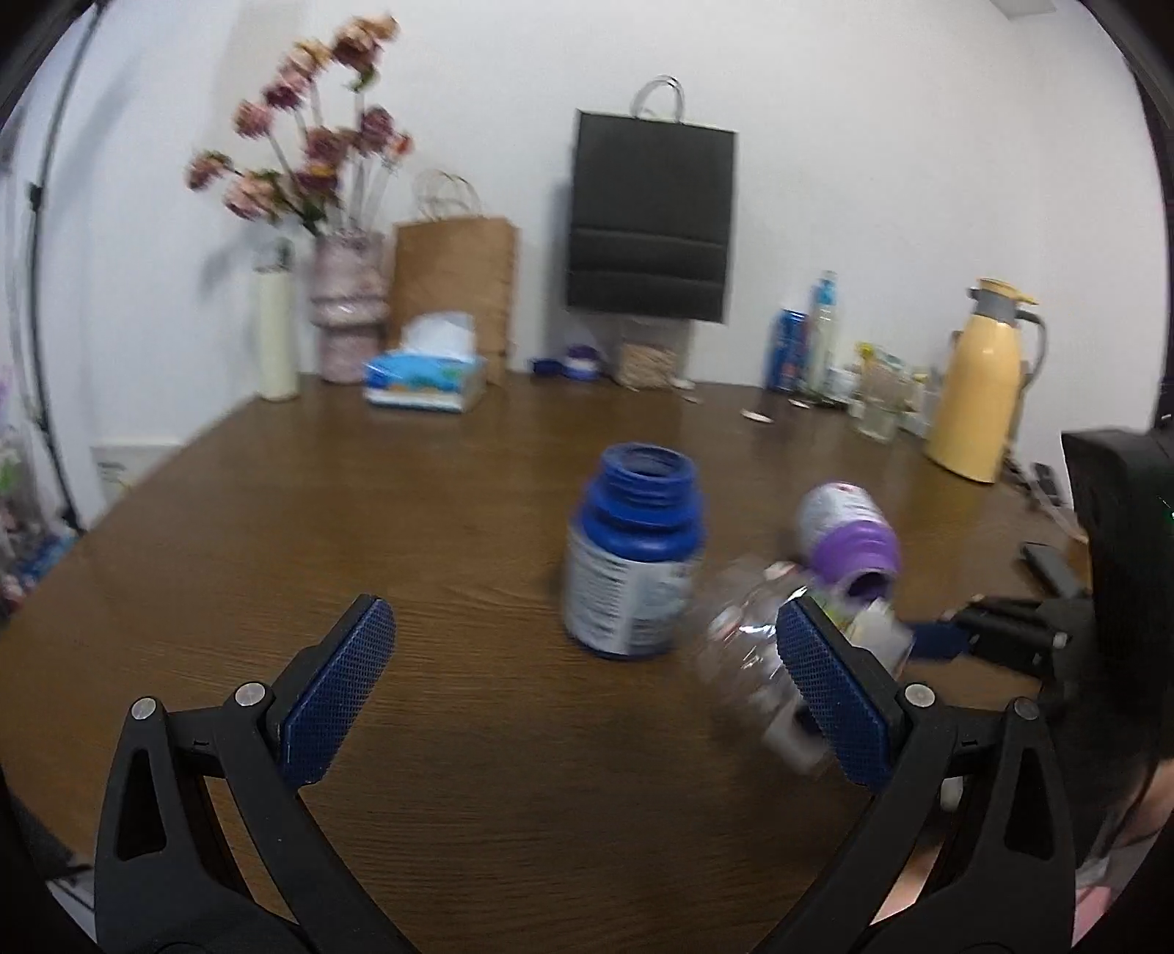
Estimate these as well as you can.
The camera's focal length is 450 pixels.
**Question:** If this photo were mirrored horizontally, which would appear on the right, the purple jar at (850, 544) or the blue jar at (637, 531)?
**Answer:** the blue jar

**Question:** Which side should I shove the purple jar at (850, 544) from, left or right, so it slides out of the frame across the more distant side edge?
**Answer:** right

